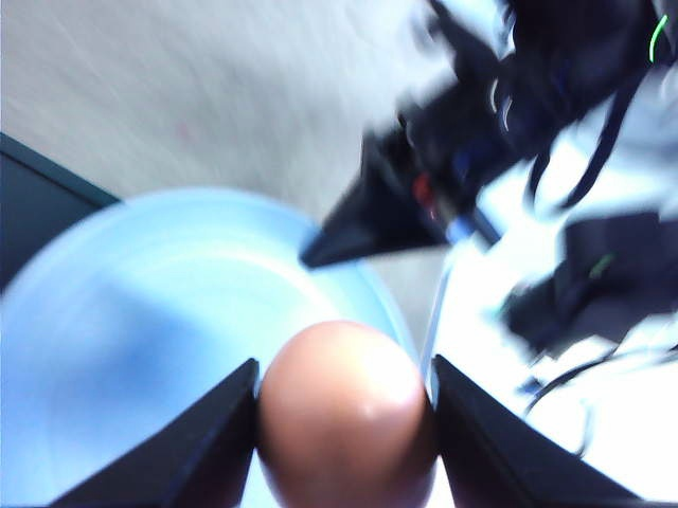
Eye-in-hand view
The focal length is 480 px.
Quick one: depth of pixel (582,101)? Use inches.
8.5 inches

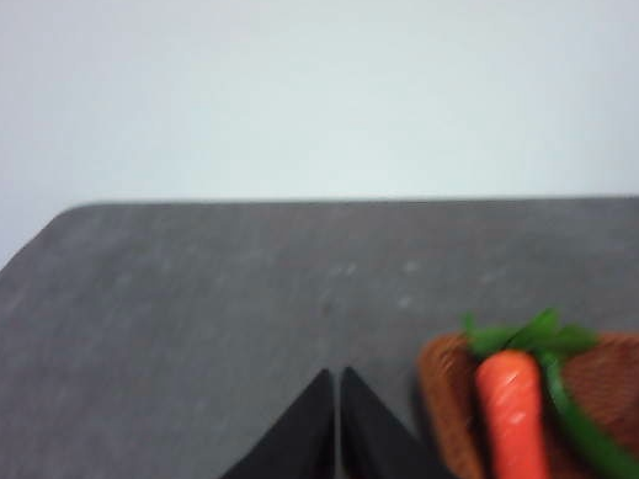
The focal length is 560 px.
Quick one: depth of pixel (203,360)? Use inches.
18.9 inches

